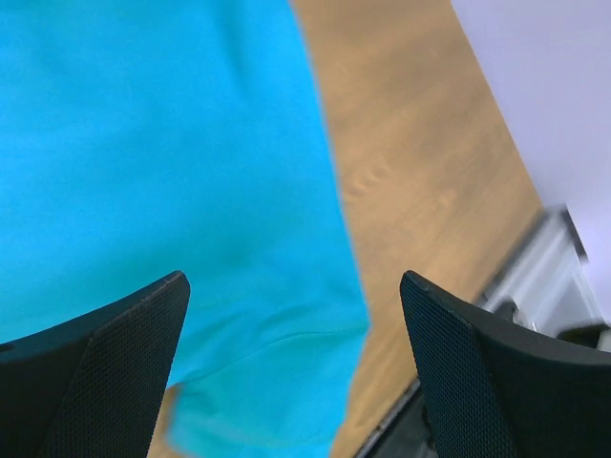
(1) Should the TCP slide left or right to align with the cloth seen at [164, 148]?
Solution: left
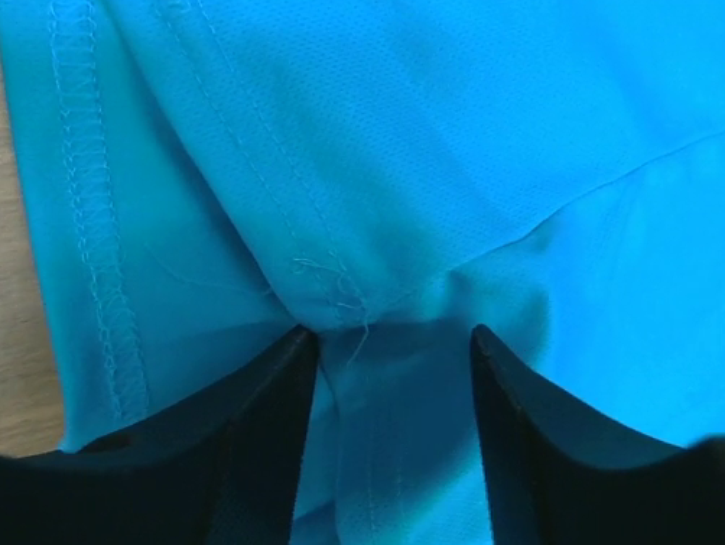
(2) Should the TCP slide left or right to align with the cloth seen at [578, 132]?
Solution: right
